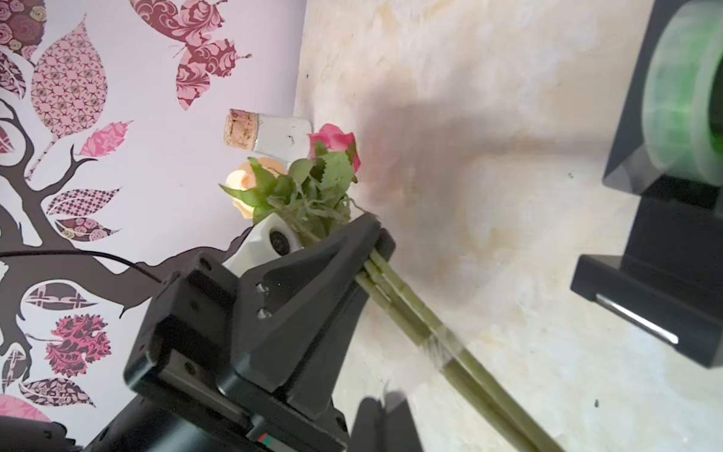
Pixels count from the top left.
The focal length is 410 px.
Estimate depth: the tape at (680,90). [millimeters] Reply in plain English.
The distance from the camera to the tape at (680,90) is 96 mm.

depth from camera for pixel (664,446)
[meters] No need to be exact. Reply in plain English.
The distance between the lens and pixel (664,446) is 0.16 m.

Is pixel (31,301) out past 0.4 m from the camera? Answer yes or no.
yes

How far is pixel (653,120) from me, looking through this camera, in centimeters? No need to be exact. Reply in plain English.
Pixel (653,120) is at a depth of 10 cm.

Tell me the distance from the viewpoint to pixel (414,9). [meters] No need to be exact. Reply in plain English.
From where the picture was taken, pixel (414,9) is about 0.36 m away.

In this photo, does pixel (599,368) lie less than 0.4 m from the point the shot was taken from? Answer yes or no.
yes

